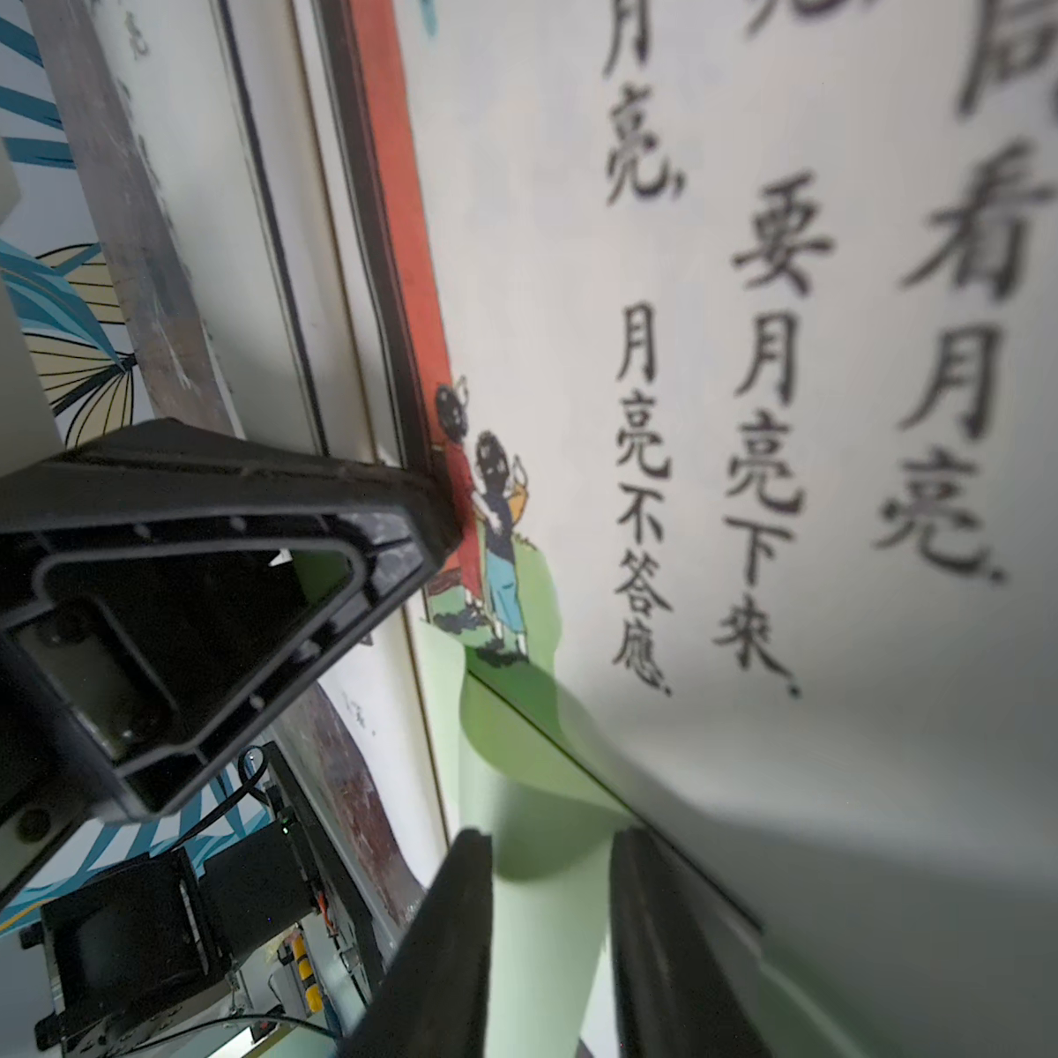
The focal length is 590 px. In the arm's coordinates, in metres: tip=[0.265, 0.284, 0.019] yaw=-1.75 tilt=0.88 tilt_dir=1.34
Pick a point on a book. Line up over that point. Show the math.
Book: pixel (540, 779)
Going straight down, the gripper lands at: (572, 845)
Error right in the picture ≈ -0.010 m
Error up in the picture ≈ 0.005 m
Picture right, in the arm's axes = (cos(yaw), sin(yaw)) = (cos(-1.75), sin(-1.75)) = (-0.178, -0.984)
Picture up, in the arm's axes = (-sin(yaw), cos(yaw)) = (0.984, -0.178)
Move = error right × picture right + error up × picture up = -0.010 × (-0.178, -0.984) + 0.005 × (0.984, -0.178) = (0.007, 0.009) m
Goal = tip + move = (0.265, 0.284) + (0.007, 0.009) = (0.272, 0.293) m
Length of the move = √(0.007² + 0.009²) = 0.011 m
Lined up before moving (within 0.02 m)? 0.011 < 0.02, so yes
